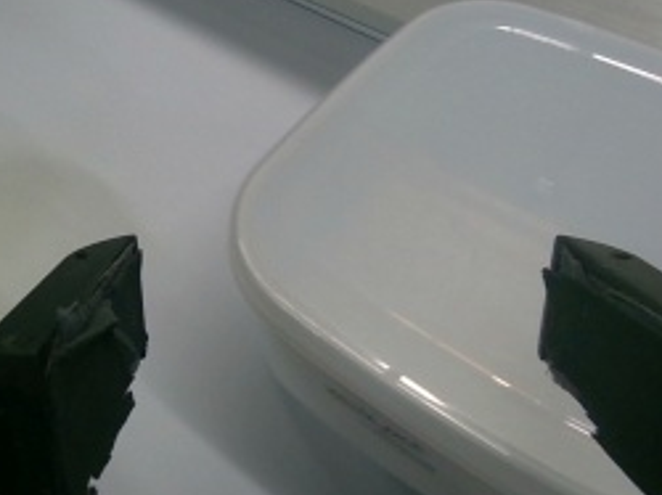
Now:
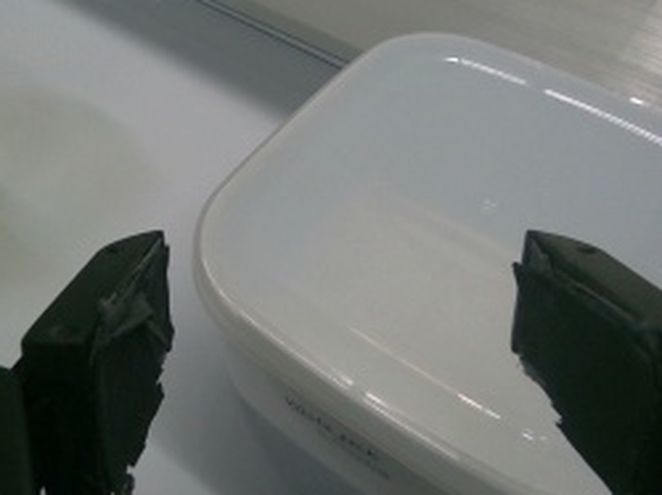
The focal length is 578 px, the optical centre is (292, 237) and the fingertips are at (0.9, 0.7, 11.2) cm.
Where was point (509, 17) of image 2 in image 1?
out of view
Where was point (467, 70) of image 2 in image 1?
[518, 39]
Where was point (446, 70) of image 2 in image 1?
[495, 40]
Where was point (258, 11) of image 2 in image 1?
out of view
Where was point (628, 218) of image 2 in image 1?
out of view
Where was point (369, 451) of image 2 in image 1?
[414, 443]
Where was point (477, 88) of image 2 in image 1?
[529, 59]
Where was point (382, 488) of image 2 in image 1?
[429, 482]
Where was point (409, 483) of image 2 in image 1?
[453, 475]
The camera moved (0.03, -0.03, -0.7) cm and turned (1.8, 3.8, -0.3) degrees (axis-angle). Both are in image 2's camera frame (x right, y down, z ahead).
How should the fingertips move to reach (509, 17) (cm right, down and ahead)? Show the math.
Match in image 1: out of view, so can't triangulate
Depth: about 27.8 cm
Right of the camera = (x - centre x) * depth / focal length = (509 - 292) * 27.8 / 578 = 10.4 cm
Down from the camera = (y - centre y) * depth / focal length = (17 - 237) * 27.8 / 578 = -10.6 cm
From the fingertips = (right, down, depth) - fingertips = (10.4, -10.6, 27.8) - (0.9, 0.7, 11.2) = (9.5, -11.3, 16.6) cm
Would the fingertips close on that exact spot? no
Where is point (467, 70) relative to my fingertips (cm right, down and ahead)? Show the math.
Match in image 1: (518, 39)
Lens distortion: small
Without the rotation = (518, 39) rotated by (-1.8, -3.8, 0.3) degrees = (474, 64)
Disparity in x = 474 - 467 = 7 px, too small to triangulate
Depth: about 21.5 cm
Right of the camera = (x - centre x) * depth / focal length = (467 - 292) * 21.5 / 578 = 6.5 cm
Down from the camera = (y - centre y) * depth / focal length = (70 - 237) * 21.5 / 578 = -6.2 cm
From the fingertips = (right, down, depth) - fingertips = (6.5, -6.2, 21.5) - (0.9, 0.7, 11.2) = (5.6, -6.9, 10.3) cm
Would the fingertips close on that exact spot? no
